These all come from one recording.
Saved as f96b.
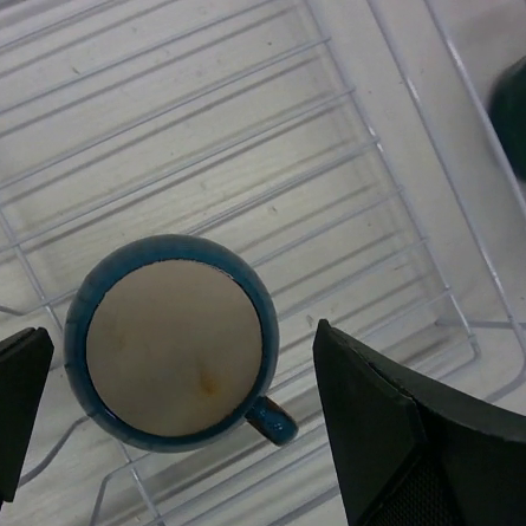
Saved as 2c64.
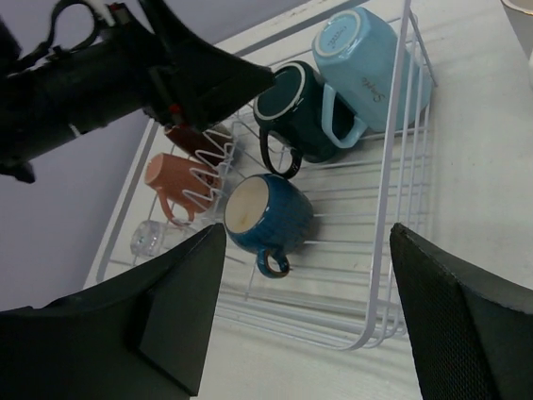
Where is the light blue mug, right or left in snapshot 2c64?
right
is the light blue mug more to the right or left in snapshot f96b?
left
